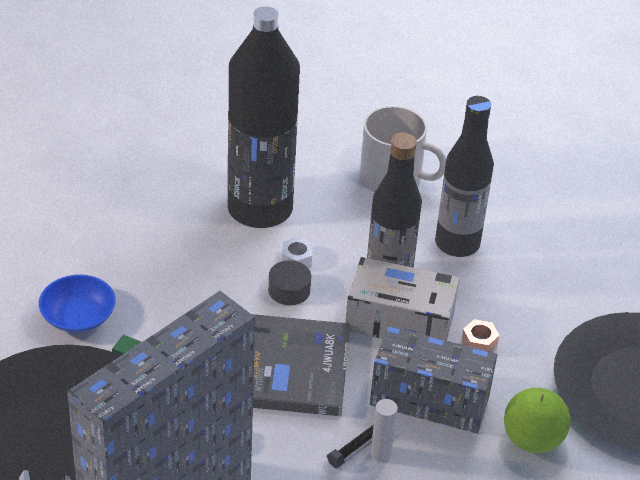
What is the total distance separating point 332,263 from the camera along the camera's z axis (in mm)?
1968

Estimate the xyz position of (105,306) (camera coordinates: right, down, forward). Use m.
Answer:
(-0.264, 0.082, 1.879)

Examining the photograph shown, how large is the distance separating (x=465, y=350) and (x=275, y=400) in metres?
0.228

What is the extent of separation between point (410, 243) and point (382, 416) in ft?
0.898

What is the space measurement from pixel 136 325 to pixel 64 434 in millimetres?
189

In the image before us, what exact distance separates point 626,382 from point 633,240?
0.849 ft

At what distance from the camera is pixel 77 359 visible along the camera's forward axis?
1806 millimetres

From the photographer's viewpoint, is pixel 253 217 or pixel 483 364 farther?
pixel 253 217

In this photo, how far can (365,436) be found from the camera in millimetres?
1746

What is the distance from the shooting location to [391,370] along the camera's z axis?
1.746 meters

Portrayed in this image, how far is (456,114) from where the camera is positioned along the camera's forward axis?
2.202 meters

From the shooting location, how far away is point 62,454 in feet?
5.638

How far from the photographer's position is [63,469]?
5.589ft

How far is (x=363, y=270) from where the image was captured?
6.147 feet

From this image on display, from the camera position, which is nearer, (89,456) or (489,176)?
(89,456)

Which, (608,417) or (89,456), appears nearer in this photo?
(89,456)

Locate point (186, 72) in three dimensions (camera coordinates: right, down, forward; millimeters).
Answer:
(-196, -246, 2242)

